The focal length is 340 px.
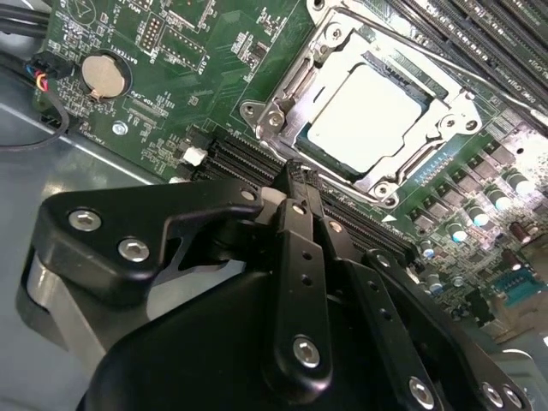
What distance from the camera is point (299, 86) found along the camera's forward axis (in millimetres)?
155

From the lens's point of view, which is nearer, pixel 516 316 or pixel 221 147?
pixel 221 147

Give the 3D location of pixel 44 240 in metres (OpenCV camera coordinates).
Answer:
(-0.045, 0.007, 0.066)

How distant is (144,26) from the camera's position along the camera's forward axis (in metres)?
0.150

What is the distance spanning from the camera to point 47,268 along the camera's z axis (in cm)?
6.9

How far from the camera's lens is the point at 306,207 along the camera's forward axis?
0.127 meters

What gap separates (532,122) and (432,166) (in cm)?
4.7

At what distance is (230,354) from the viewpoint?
2.49 inches

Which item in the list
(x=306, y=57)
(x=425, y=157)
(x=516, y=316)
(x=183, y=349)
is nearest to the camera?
(x=183, y=349)

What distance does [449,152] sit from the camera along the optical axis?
0.174 meters

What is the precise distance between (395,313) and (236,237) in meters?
0.051

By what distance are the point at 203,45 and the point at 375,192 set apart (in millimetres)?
113

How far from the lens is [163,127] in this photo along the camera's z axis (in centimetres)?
17.7

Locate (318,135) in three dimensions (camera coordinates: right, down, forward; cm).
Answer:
(2.2, -3.3, 16.5)

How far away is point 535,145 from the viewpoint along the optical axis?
0.554 feet

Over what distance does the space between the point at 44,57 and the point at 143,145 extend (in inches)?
2.27

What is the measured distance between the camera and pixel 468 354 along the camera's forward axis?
87mm

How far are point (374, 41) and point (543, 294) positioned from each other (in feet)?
0.611

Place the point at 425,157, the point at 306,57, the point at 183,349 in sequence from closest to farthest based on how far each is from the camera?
the point at 183,349 < the point at 306,57 < the point at 425,157

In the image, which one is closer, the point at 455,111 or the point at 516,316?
the point at 455,111

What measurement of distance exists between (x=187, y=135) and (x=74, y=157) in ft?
0.191

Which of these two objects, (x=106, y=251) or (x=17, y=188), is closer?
(x=106, y=251)

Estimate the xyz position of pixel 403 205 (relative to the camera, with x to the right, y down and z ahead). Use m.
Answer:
(0.075, 0.001, 0.194)
